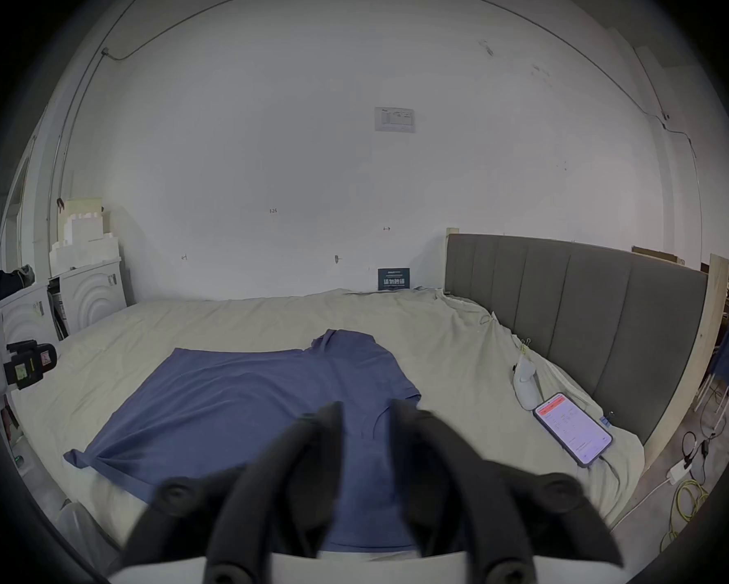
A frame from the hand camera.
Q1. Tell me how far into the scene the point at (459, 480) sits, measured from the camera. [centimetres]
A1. 4.5 cm

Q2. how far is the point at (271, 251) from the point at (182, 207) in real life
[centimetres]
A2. 69.5 cm

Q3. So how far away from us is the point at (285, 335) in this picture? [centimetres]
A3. 69.0 cm

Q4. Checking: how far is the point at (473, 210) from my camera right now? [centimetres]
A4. 120.5 cm

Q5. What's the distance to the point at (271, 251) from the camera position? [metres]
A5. 1.204 m

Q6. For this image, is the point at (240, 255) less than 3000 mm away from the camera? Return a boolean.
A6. True

